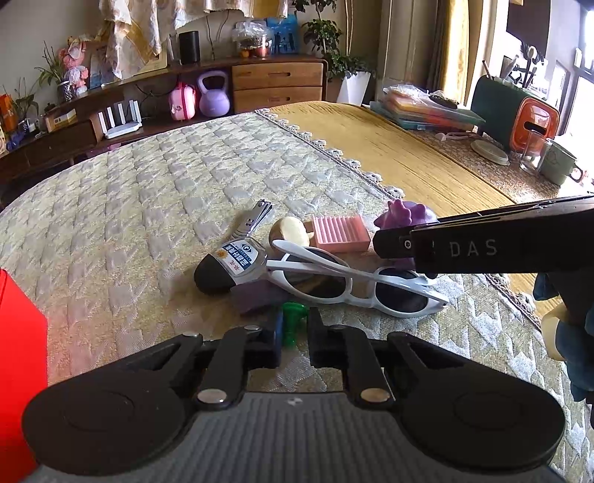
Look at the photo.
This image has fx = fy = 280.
> Depth check: which is nearer the camera, the point at x=220, y=295 or the point at x=462, y=233?
The point at x=462, y=233
> Give the depth of the point at x=312, y=435 relative to the camera. Answer in millimeters.
49 mm
> Say how much deeper the point at x=213, y=232 sits than the point at x=238, y=353. Answer in millimeters.
152 mm
> Check which of the point at x=293, y=101 and the point at x=257, y=137 is farther from the camera.
The point at x=293, y=101
